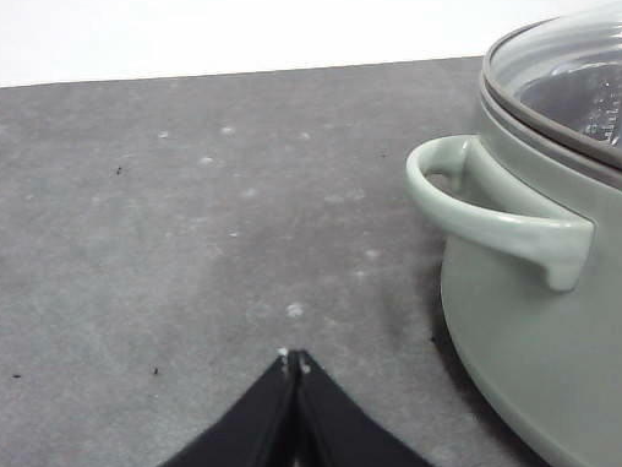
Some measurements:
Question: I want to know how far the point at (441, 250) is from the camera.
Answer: The point at (441, 250) is at a depth of 36.9 cm.

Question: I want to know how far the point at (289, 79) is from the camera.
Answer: The point at (289, 79) is at a depth of 70.1 cm.

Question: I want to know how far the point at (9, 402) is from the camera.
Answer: The point at (9, 402) is at a depth of 26.8 cm.

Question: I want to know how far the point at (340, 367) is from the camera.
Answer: The point at (340, 367) is at a depth of 28.3 cm.

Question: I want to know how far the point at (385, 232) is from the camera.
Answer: The point at (385, 232) is at a depth of 39.1 cm.

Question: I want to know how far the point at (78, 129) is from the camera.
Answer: The point at (78, 129) is at a depth of 58.1 cm.

